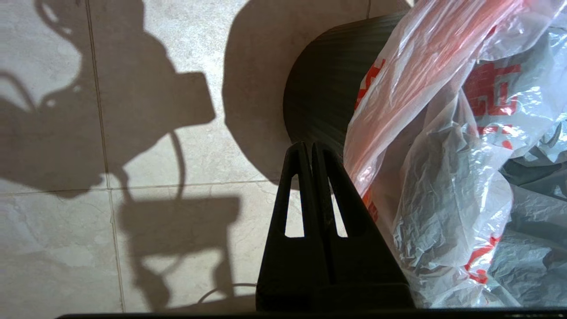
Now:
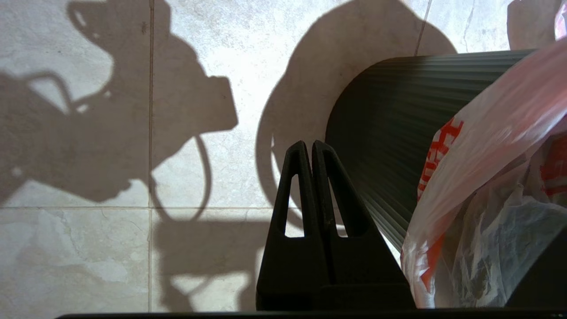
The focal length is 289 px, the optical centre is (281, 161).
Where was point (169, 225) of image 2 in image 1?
[132, 206]
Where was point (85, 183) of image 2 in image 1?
[35, 167]
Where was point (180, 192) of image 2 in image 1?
[139, 171]
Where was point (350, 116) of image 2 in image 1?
[302, 83]
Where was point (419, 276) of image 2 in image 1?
hidden
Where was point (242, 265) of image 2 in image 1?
[212, 241]
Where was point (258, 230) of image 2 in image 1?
[225, 206]
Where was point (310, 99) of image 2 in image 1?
[264, 70]
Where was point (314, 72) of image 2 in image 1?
[265, 41]
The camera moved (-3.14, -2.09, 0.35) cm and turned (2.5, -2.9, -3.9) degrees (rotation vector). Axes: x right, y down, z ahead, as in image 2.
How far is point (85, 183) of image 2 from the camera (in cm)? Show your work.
In image 1: (35, 167)
Lens distortion: small
Corrected for the turn = (35, 167) rotated by (-2.5, 2.9, 3.9) degrees = (59, 164)
Parallax in x = 59 − 85 = -26 px
Pixels from centre = 59 − 281 = -222 px
Depth = (focal length × move right − pixels from centre × move ahead) ÷ parallax = (289 × (-3.14) − (-222) × 0.35) ÷ (-26) = (-907.46 − (-77.7)) ÷ (-26) = -829.76 ÷ (-26) = 31.9 cm
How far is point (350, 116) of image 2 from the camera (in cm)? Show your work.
In image 1: (302, 83)
Lens distortion: small
Corrected for the turn = (302, 83) rotated by (-2.5, 2.9, 3.9) degrees = (321, 98)
Parallax in x = 321 − 350 = -29 px
Pixels from centre = 321 − 281 = 40 px
Depth = (focal length × move right − pixels from centre × move ahead) ÷ parallax = (289 × (-3.14) − 40 × 0.35) ÷ (-29) = (-907.46 − 14) ÷ (-29) = -921.46 ÷ (-29) = 31.8 cm
